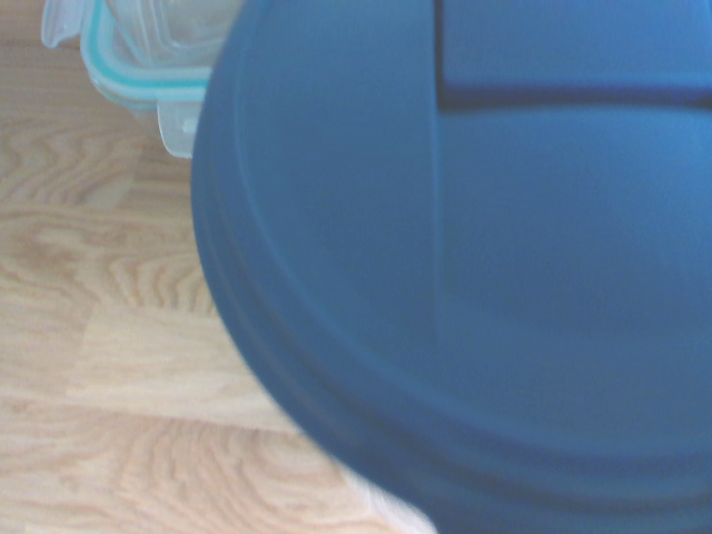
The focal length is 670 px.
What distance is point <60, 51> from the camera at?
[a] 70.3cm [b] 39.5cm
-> b
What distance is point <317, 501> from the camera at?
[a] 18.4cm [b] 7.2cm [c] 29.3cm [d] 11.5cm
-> c
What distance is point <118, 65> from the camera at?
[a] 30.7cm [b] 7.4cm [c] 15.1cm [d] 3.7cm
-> a
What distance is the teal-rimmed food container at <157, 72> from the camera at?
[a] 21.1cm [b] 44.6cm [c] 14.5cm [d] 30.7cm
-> d
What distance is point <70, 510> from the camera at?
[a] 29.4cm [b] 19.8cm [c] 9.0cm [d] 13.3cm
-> a
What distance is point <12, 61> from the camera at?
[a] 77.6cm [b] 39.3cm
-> b
